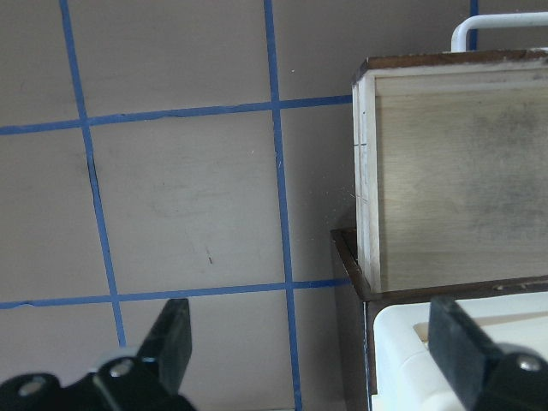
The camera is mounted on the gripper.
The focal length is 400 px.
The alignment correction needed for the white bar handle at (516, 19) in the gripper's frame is 7 inches right and 6 inches up.
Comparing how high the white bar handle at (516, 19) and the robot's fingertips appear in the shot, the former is higher.
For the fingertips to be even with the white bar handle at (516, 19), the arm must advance 9 inches.
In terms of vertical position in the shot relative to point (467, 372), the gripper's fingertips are further up.
